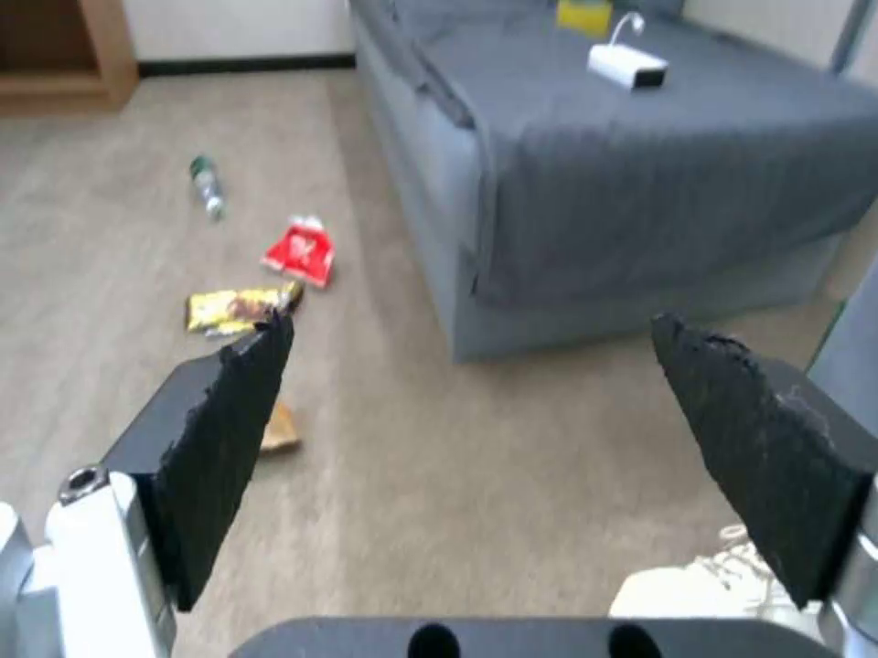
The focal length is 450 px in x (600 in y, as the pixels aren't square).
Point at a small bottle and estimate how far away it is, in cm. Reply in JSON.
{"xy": [202, 170], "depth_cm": 106.1}
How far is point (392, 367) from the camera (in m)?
0.757
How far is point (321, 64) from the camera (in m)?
1.849
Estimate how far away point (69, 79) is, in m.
1.415
